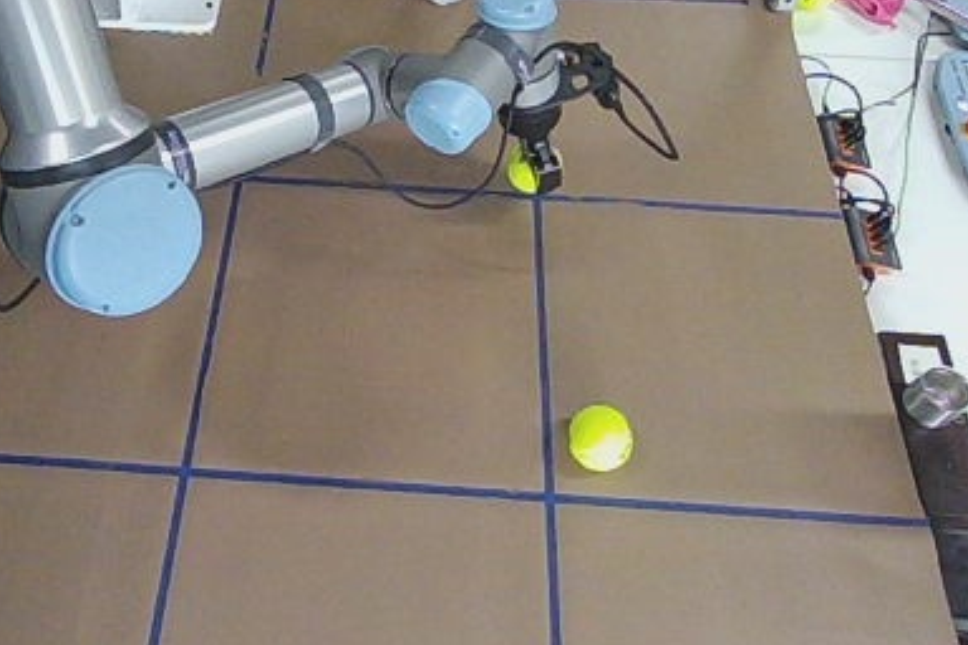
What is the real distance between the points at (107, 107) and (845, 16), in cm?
138.6
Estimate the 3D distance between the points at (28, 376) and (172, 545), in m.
0.27
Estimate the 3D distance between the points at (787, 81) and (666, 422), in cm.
59.0
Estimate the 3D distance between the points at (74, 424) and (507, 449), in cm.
49.0
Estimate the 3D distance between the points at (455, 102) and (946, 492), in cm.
72.4
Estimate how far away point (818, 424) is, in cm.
105.6
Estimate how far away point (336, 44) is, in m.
1.40
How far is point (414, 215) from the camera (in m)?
1.22
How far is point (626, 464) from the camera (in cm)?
102.4
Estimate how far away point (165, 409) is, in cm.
106.7
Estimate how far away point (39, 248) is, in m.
0.69
